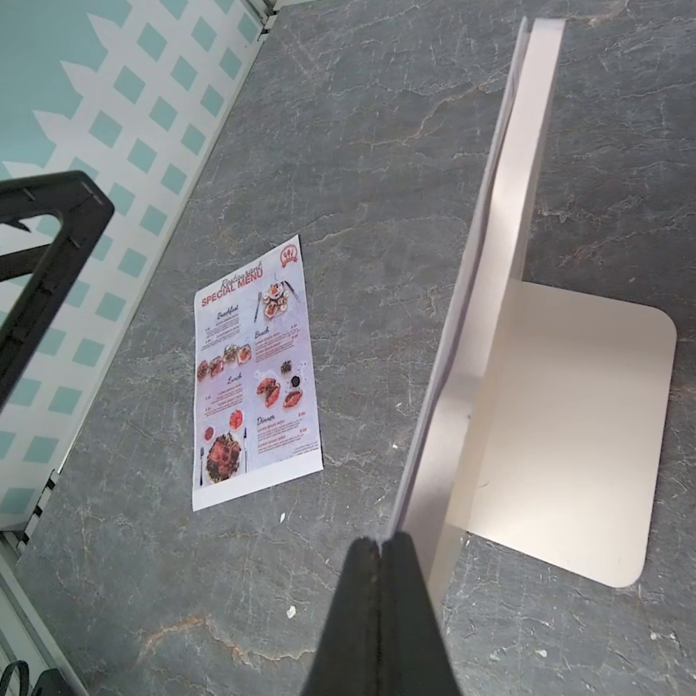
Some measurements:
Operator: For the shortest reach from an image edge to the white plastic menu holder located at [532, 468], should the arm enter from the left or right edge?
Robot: right
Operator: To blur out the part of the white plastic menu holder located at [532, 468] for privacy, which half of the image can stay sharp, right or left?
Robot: left
